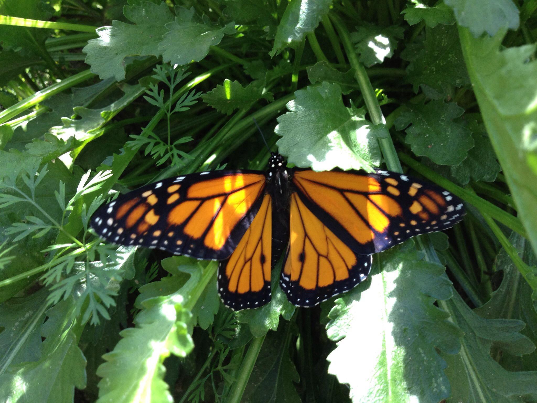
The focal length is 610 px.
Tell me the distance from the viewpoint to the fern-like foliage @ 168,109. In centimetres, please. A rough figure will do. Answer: About 17 centimetres.
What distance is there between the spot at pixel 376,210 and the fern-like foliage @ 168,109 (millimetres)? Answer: About 63 millimetres.
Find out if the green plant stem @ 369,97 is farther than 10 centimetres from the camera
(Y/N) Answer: Y.
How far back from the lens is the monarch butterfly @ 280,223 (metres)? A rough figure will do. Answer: About 0.16 metres.
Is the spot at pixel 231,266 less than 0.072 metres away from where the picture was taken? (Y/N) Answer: N.
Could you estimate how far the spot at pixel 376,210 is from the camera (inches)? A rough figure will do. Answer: About 6 inches.
